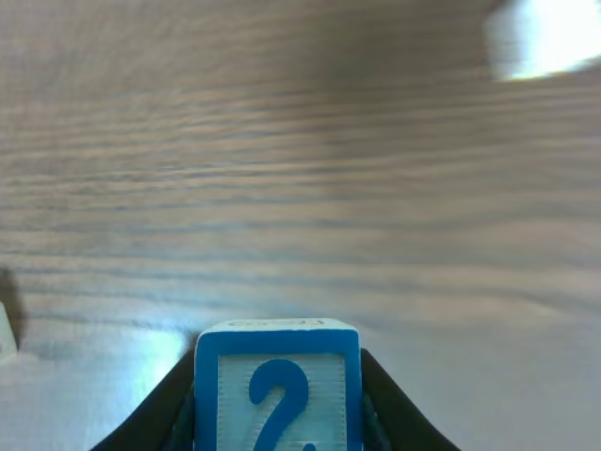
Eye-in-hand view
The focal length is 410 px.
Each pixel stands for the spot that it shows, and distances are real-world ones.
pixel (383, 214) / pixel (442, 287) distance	0.047 m
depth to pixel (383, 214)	0.206 m
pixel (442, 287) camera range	0.209 m
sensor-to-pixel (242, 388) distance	0.071 m
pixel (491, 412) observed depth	0.215 m
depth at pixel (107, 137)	0.201 m
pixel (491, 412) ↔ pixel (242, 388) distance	0.192 m
